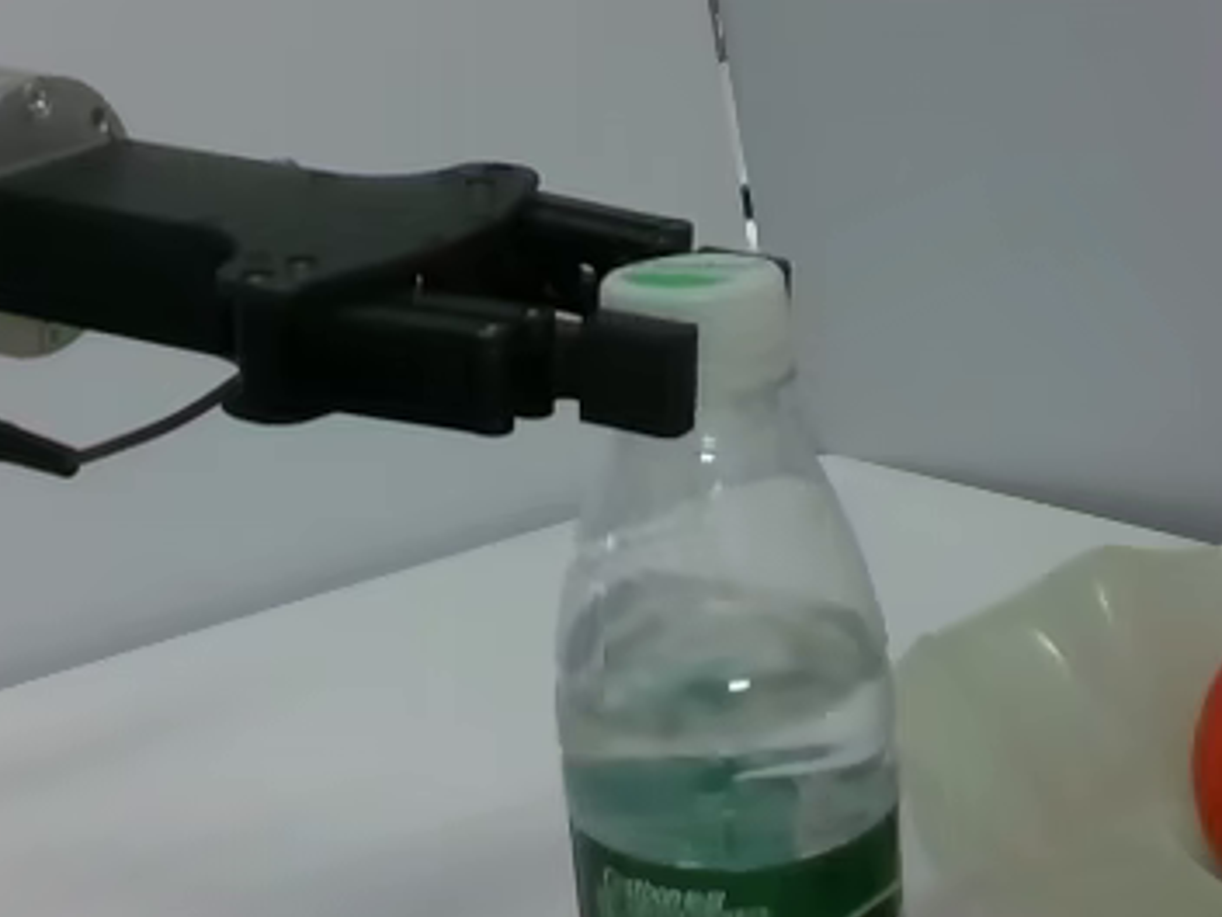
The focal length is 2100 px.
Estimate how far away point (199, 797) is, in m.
0.657
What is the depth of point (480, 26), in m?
0.889
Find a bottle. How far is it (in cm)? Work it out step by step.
Location: (723, 651)
Endpoints: (559, 717), (892, 700)
Span in pixels = sqrt((892 - 559)^2 + (717 - 700)^2) = 333 px
Actual span: about 5.7 cm
Distance = focal length * actual span / span in pixels = 2100 * 5.7 / 333 = 35.9 cm
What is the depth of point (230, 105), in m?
0.843
